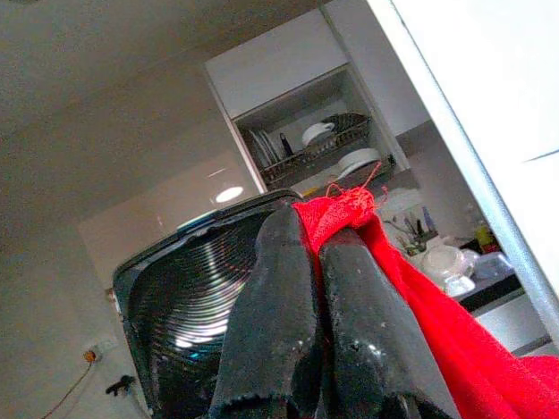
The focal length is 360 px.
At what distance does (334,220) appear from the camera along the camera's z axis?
8.2cm

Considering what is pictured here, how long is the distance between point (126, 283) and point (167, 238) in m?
0.153

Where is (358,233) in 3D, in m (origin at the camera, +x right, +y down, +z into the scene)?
(0.018, 0.006, 0.085)

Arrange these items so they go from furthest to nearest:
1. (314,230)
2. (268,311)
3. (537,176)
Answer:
1. (537,176)
2. (314,230)
3. (268,311)

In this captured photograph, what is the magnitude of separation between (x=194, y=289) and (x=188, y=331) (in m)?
0.096

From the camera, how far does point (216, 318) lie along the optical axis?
0.860 meters

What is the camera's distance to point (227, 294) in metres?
0.870

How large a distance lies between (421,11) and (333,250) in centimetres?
35.6

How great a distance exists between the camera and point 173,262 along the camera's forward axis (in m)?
0.895

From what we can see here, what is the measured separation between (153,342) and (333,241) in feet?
2.980

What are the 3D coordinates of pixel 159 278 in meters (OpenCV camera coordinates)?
(-0.297, 0.169, 0.895)

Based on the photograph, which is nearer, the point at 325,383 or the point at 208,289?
the point at 325,383

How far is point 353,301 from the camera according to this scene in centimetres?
6.2

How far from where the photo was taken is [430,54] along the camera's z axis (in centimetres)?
34.3

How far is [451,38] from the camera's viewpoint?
33.0 centimetres

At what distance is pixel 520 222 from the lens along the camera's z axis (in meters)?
0.325

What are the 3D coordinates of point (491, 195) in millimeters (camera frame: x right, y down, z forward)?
(203, -14, 345)

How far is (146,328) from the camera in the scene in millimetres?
878

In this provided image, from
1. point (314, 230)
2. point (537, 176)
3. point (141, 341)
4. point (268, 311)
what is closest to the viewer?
point (268, 311)

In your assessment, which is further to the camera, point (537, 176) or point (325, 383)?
point (537, 176)

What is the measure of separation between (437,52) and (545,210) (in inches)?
6.74
